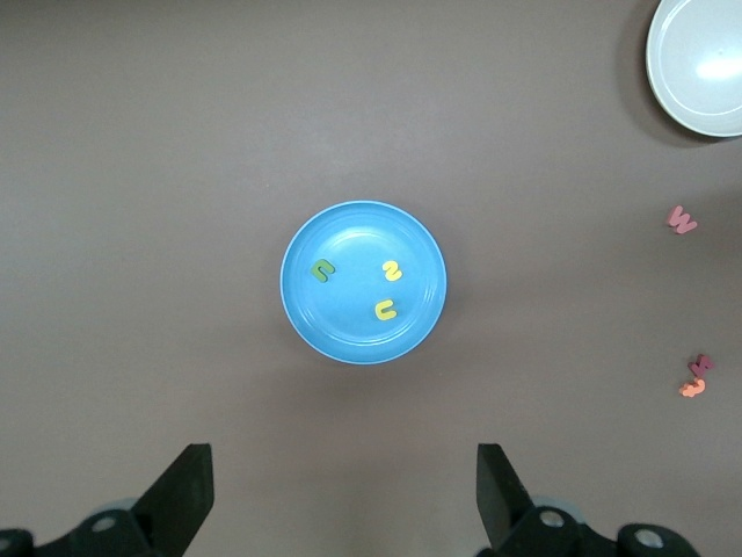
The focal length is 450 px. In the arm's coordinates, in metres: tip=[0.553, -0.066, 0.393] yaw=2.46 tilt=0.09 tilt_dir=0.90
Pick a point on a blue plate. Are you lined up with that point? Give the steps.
Blue plate: at (364, 267)
Where the gripper would land: (365, 277)
Gap right in the image: about -0.002 m
Gap up in the image: about 0.012 m
Image right, in the arm's axes = (cos(yaw), sin(yaw)) = (cos(2.46), sin(2.46)) = (-0.777, 0.630)
Image up, in the arm's axes = (-sin(yaw), cos(yaw)) = (-0.630, -0.777)
Move = gap right * image right + gap up * image up = -0.002 * (-0.777, 0.630) + 0.012 * (-0.630, -0.777) = (-0.006, -0.011) m
Goal = tip + move = (0.553, -0.066) + (-0.006, -0.011) = (0.547, -0.077) m
Distance to move = sqrt((-0.006)^2 + (-0.011)^2) = 0.013 m
Lined up (within 0.02 m)? 0.013 < 0.02, so yes
